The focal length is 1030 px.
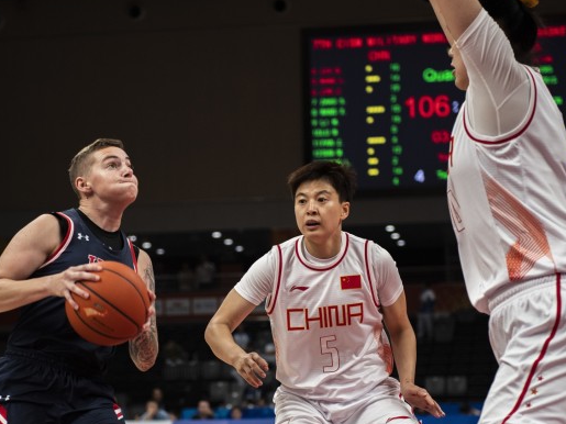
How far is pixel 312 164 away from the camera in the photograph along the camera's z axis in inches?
203

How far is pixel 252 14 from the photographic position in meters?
17.8

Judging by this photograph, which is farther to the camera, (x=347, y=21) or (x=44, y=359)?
(x=347, y=21)

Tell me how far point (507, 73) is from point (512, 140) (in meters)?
0.19

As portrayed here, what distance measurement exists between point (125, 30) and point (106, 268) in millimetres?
14660

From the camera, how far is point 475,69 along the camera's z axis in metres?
2.80

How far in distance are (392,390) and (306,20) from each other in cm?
1327

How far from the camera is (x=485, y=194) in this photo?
2.90 meters

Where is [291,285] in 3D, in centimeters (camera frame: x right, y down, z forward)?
(4, 36, 501)

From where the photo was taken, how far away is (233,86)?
17.6 m

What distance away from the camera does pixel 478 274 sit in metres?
2.95

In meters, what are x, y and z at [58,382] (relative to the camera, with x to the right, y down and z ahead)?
(-0.92, 0.70, 4.24)

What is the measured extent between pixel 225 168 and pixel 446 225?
430 centimetres

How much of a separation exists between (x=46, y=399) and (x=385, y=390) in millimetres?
1609

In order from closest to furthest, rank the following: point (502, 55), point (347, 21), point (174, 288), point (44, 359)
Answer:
point (502, 55), point (44, 359), point (347, 21), point (174, 288)

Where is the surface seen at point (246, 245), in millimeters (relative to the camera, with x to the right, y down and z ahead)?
(-873, 807, 24725)

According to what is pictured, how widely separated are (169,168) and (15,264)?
13710mm

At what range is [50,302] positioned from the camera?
430cm

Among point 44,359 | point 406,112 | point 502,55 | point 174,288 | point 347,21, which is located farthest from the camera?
point 174,288

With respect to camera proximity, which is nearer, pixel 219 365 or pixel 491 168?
pixel 491 168

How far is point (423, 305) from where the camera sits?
760 inches

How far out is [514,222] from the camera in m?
2.86

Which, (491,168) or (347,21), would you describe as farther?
(347,21)
